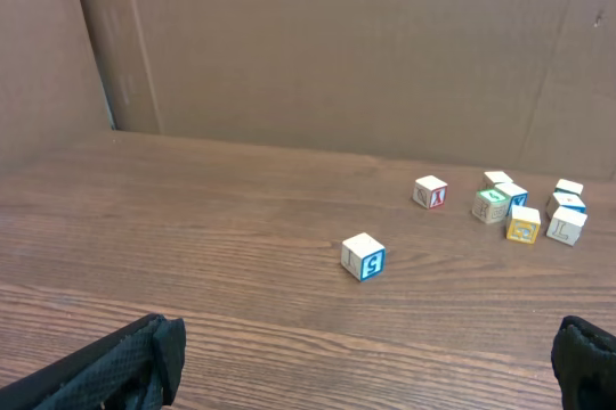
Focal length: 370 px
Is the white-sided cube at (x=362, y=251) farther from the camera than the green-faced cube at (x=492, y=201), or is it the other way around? The green-faced cube
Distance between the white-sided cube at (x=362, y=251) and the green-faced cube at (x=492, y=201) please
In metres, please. 0.190 metres
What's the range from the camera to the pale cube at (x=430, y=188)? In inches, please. 18.4 inches
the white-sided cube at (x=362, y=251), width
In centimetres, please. 4.7 centimetres
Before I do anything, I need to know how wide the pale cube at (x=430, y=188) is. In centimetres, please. 4.1 centimetres
